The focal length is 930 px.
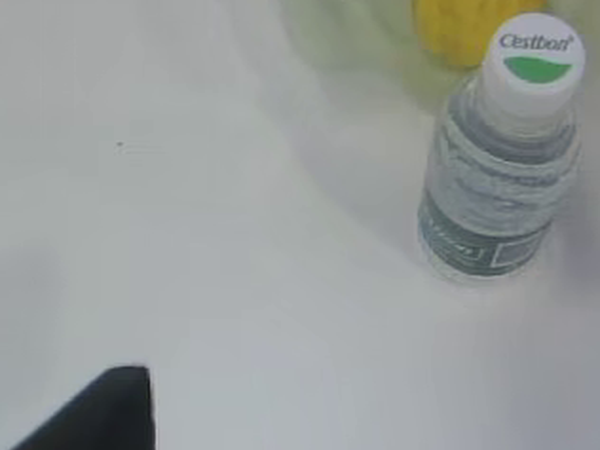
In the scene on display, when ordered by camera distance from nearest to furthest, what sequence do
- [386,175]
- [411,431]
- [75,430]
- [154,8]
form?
[75,430]
[411,431]
[386,175]
[154,8]

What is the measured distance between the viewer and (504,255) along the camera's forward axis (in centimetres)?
39.4

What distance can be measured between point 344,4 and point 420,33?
5.7 cm

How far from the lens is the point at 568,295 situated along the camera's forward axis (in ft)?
1.454

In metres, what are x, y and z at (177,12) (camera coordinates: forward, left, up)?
(0.517, 0.067, 0.117)

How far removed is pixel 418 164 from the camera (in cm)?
47.4

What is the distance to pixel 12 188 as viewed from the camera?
0.485m

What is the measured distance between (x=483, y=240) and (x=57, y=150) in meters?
0.233

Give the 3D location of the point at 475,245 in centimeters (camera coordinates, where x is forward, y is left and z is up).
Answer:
(38.8, -7.4, -0.9)

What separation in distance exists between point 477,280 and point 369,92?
120mm

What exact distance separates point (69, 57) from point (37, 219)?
0.093 m

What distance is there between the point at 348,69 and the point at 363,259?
0.350 ft

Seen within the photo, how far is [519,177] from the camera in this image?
33.3cm

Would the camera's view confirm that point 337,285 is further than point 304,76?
No

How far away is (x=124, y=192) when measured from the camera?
0.480 metres

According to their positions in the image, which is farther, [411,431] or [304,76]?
[304,76]

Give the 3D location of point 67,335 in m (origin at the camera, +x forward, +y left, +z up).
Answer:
(0.456, 0.109, -0.052)

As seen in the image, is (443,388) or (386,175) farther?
(386,175)

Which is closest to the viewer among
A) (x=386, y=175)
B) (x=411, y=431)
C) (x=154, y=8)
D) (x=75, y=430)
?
(x=75, y=430)

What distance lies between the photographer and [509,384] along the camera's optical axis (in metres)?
0.430

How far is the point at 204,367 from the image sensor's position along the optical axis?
0.445 meters

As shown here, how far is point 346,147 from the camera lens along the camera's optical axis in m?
0.480

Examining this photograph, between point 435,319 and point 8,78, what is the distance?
25.9cm
